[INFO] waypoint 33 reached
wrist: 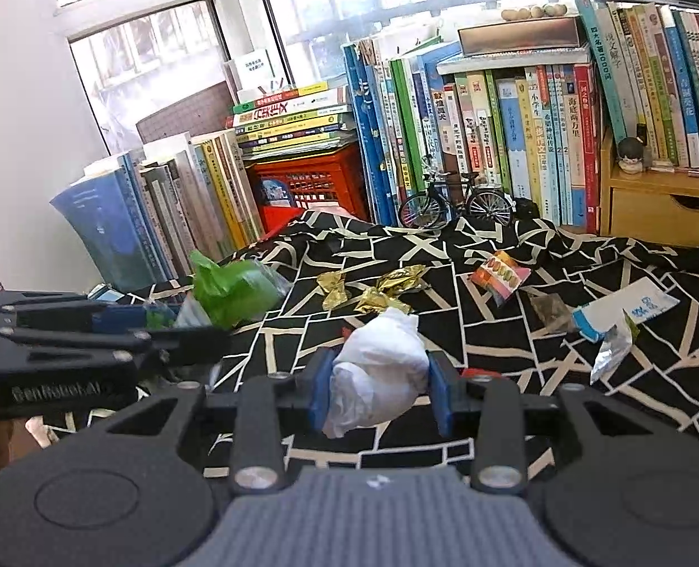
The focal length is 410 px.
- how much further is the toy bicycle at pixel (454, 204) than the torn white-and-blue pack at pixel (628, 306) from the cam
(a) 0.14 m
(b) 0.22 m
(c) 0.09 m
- (b) 0.22 m
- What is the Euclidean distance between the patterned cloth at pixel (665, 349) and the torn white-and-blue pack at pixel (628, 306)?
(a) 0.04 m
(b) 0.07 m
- (b) 0.07 m
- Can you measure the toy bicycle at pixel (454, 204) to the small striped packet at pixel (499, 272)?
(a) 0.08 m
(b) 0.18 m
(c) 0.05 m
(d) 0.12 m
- (b) 0.18 m
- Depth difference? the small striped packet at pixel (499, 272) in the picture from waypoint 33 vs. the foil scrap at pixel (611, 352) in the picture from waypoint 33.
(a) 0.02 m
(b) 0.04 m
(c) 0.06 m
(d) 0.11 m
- (d) 0.11 m
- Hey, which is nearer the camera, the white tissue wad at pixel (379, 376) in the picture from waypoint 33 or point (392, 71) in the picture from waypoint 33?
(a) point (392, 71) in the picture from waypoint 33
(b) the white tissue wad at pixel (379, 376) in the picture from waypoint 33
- (b) the white tissue wad at pixel (379, 376) in the picture from waypoint 33
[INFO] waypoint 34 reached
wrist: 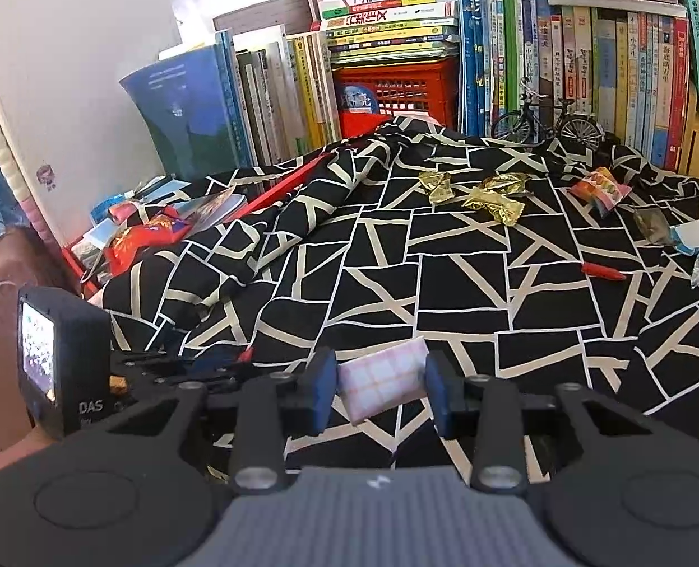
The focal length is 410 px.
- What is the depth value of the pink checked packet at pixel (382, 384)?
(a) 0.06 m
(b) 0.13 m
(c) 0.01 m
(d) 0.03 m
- (b) 0.13 m
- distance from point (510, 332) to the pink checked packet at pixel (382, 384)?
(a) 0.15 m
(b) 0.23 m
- (b) 0.23 m
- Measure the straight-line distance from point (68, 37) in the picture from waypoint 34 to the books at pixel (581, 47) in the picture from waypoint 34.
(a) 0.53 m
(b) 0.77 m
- (b) 0.77 m
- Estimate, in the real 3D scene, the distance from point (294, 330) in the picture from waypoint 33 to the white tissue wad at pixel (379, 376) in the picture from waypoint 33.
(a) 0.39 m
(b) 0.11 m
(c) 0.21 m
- (a) 0.39 m
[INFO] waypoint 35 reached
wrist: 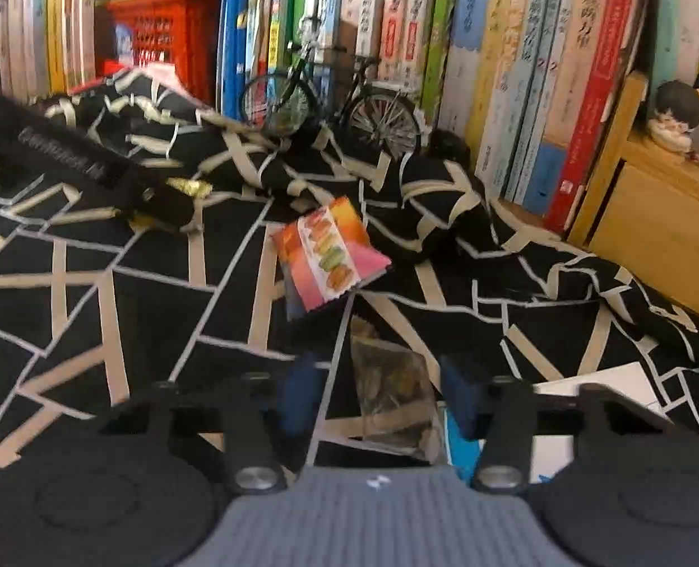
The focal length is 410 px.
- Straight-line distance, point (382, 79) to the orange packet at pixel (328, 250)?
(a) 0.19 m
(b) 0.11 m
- (a) 0.19 m
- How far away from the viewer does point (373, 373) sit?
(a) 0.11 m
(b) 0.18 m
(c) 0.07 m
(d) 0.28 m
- (b) 0.18 m
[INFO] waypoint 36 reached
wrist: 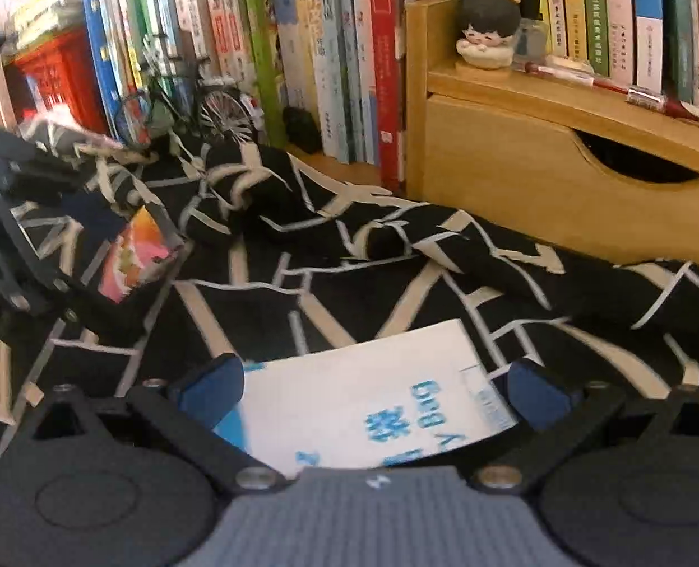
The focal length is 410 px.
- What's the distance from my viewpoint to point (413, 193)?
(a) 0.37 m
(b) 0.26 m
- (b) 0.26 m
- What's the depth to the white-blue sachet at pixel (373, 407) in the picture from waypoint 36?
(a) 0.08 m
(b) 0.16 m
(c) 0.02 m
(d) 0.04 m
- (b) 0.16 m
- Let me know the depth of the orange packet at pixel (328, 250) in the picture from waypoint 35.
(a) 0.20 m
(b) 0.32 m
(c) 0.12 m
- (a) 0.20 m
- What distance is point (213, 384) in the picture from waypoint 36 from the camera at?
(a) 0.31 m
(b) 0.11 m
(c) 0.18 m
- (b) 0.11 m
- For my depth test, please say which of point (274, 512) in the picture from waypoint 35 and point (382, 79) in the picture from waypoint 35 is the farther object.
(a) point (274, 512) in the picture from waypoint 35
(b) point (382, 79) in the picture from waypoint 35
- (b) point (382, 79) in the picture from waypoint 35
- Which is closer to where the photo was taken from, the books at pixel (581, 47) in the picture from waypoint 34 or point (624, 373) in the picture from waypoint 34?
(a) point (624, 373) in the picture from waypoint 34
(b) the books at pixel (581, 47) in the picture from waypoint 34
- (a) point (624, 373) in the picture from waypoint 34
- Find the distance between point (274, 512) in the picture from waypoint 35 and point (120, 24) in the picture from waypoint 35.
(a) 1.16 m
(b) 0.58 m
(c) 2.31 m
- (b) 0.58 m
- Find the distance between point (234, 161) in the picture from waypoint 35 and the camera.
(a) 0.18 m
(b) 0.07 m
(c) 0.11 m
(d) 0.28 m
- (d) 0.28 m
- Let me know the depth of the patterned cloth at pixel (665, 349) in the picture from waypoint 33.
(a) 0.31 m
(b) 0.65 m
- (a) 0.31 m
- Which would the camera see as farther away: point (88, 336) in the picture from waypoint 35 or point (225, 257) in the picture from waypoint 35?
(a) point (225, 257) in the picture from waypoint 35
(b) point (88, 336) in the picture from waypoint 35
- (a) point (225, 257) in the picture from waypoint 35
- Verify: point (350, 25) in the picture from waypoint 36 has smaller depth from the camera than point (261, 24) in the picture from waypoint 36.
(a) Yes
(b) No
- (a) Yes
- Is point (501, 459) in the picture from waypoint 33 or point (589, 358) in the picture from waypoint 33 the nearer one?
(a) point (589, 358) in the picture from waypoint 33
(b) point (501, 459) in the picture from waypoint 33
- (b) point (501, 459) in the picture from waypoint 33
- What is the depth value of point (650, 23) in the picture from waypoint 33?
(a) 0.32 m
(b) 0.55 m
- (a) 0.32 m
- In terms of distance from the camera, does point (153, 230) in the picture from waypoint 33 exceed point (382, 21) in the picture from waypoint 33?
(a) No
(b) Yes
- (a) No
